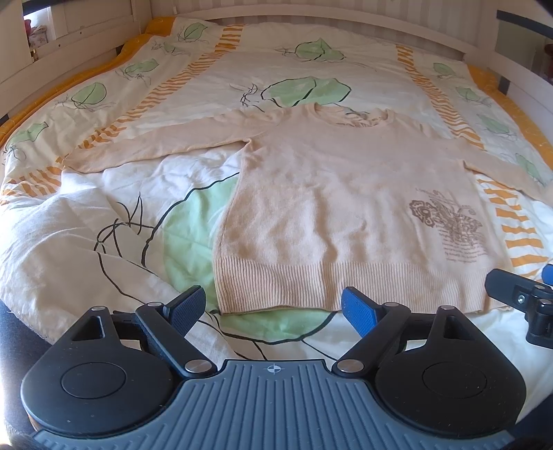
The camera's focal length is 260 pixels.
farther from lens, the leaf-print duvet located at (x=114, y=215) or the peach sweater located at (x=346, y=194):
peach sweater
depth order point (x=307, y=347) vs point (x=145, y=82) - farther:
point (x=145, y=82)
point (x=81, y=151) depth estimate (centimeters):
39.9
